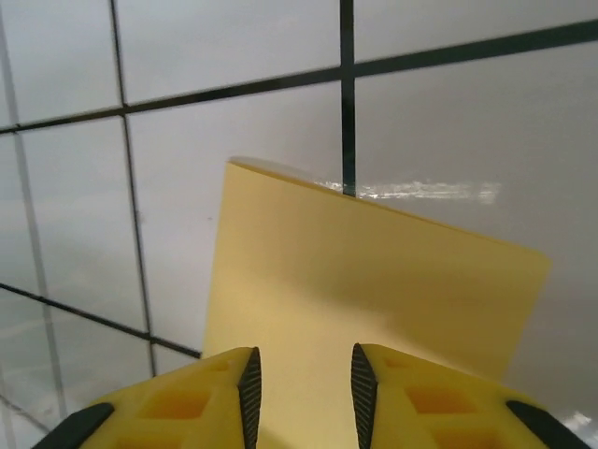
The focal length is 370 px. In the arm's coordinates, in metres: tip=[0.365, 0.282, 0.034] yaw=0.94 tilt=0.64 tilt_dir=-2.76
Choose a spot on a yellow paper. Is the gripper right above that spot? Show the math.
Yellow paper: at (322, 270)
Going straight down, the gripper lands at: (345, 332)
Error right in the image ≈ -0.007 m
Error up in the image ≈ 0.018 m
Image right, in the arm's axes = (cos(yaw), sin(yaw)) = (cos(0.94), sin(0.94)) = (0.590, 0.808)
Image up, in the arm's axes = (-sin(yaw), cos(yaw)) = (-0.808, 0.590)
Move = error right · image right + error up · image up = -0.007 · (0.590, 0.808) + 0.018 · (-0.808, 0.590) = (-0.019, 0.005) m
Target = tip + move = (0.365, 0.282) + (-0.019, 0.005) = (0.346, 0.287) m
Distance to move = √((-0.019)² + 0.005²) = 0.01965 m
Lined up (within 0.02 m)? 0.01965 < 0.02, so yes
